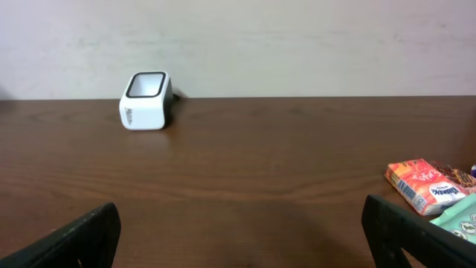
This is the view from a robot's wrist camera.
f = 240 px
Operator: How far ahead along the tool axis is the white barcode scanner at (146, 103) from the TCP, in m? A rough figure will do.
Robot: around 0.37 m
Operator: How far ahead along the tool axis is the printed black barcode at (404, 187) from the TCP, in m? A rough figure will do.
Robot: around 0.18 m
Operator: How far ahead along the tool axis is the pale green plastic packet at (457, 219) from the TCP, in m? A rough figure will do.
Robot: around 0.12 m
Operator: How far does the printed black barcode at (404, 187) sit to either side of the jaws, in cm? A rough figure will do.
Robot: 22 cm right
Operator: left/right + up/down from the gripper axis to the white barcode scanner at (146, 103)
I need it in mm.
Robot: 176 mm left / 69 mm down
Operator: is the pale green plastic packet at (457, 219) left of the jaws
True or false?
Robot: false
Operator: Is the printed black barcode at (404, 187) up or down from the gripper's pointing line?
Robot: down
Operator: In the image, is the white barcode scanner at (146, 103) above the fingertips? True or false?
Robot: true
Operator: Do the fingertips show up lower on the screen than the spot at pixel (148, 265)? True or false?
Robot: false
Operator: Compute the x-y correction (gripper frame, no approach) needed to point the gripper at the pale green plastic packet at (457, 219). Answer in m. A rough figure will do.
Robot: 0.24 m right / 0.12 m down
